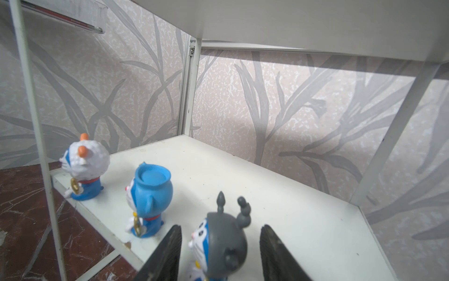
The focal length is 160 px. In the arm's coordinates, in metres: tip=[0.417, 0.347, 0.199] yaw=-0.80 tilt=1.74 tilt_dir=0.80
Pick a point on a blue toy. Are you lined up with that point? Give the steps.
Blue toy: pixel (148, 189)
Where the gripper would land if it went straight down: (216, 231)
Error right in the picture ≈ -0.045 m
Error up in the picture ≈ 0.009 m
Picture right, in the arm's axes = (cos(yaw), sin(yaw)) = (cos(-0.80), sin(-0.80)) = (0.697, -0.717)
Picture up, in the arm's axes = (-sin(yaw), cos(yaw)) = (0.717, 0.697)
Move = error right · picture right + error up · picture up = -0.045 · (0.697, -0.717) + 0.009 · (0.717, 0.697) = (-0.025, 0.039) m
Goal = tip + move = (0.417, 0.347) + (-0.025, 0.039) = (0.392, 0.386) m
Distance to move = √((-0.025)² + 0.039²) = 0.046 m
Lined up (within 0.02 m)? 0.046 ≥ 0.02, so no
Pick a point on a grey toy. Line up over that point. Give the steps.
Grey toy: pixel (219, 245)
Where the gripper would land if it went straight down: (216, 231)
Error right in the picture ≈ -0.001 m
Error up in the picture ≈ -0.017 m
Picture right, in the arm's axes = (cos(yaw), sin(yaw)) = (cos(-0.80), sin(-0.80)) = (0.697, -0.717)
Picture up, in the arm's axes = (-sin(yaw), cos(yaw)) = (0.717, 0.697)
Move = error right · picture right + error up · picture up = -0.001 · (0.697, -0.717) + (-0.017) · (0.717, 0.697) = (-0.013, -0.011) m
Goal = tip + move = (0.417, 0.347) + (-0.013, -0.011) = (0.404, 0.336) m
Distance to move = √((-0.013)² + (-0.011)²) = 0.017 m
Lined up already (within 0.02 m)? 0.017 < 0.02, so yes
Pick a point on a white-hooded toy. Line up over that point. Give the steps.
White-hooded toy: pixel (85, 160)
Where the gripper would land if it went straight down: (216, 231)
Error right in the picture ≈ -0.099 m
Error up in the picture ≈ 0.031 m
Picture right, in the arm's axes = (cos(yaw), sin(yaw)) = (cos(-0.80), sin(-0.80)) = (0.697, -0.717)
Picture up, in the arm's axes = (-sin(yaw), cos(yaw)) = (0.717, 0.697)
Move = error right · picture right + error up · picture up = -0.099 · (0.697, -0.717) + 0.031 · (0.717, 0.697) = (-0.047, 0.093) m
Goal = tip + move = (0.417, 0.347) + (-0.047, 0.093) = (0.370, 0.440) m
Distance to move = √((-0.047)² + 0.093²) = 0.104 m
Lined up already (within 0.02 m)? 0.104 ≥ 0.02, so no
